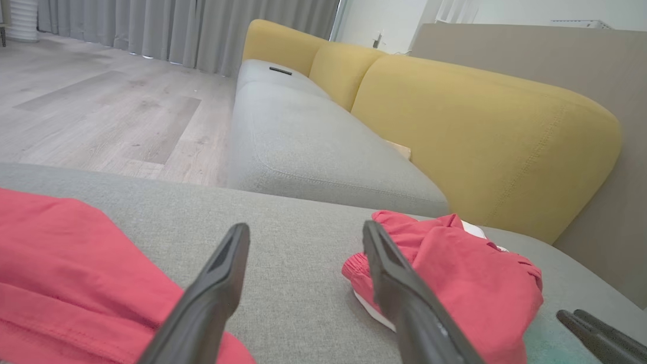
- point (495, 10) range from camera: 165.8cm.
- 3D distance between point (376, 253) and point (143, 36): 387.9cm.
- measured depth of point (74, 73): 185.1cm.
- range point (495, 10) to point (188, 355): 210.3cm.
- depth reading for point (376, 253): 8.8cm.
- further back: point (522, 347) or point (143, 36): Point (143, 36).
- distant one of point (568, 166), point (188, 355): Point (568, 166).
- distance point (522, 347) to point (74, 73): 261.5cm.
